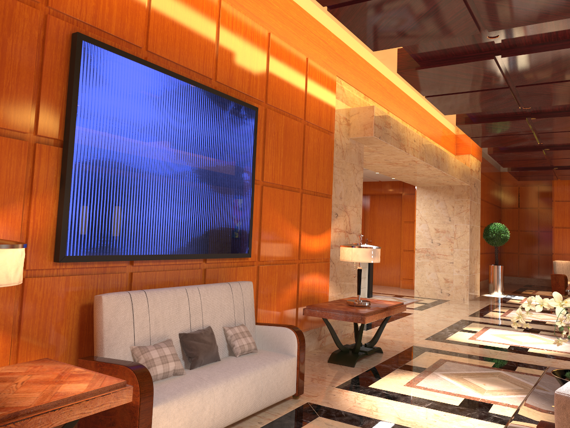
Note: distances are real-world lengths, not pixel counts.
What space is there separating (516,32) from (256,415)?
4.15 m

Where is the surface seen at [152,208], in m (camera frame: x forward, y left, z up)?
(3.66, 0.98, -0.10)

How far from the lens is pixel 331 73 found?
6.29 meters

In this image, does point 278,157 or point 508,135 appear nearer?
point 278,157

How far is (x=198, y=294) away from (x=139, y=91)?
156 cm

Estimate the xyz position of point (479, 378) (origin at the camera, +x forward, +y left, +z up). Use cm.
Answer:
(500, -197, -186)

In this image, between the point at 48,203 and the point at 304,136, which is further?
the point at 304,136

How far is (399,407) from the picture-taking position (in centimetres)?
402

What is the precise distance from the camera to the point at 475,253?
40.5 feet

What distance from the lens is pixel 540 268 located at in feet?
55.7

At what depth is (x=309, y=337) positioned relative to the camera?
586cm

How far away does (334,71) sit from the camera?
644 centimetres

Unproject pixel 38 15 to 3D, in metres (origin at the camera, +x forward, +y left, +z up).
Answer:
(2.97, 1.48, 1.07)

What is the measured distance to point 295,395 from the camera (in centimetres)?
406

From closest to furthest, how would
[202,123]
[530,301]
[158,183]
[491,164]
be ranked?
[530,301] < [158,183] < [202,123] < [491,164]

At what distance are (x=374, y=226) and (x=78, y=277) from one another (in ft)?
40.4

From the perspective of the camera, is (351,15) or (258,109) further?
(258,109)

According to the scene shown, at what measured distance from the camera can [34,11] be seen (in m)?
2.94

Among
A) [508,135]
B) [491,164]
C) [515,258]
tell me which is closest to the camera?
[508,135]

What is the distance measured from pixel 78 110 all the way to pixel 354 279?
4.79 metres

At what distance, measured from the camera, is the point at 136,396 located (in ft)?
8.79

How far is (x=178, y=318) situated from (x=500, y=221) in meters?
16.6

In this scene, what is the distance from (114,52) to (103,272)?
4.94 ft
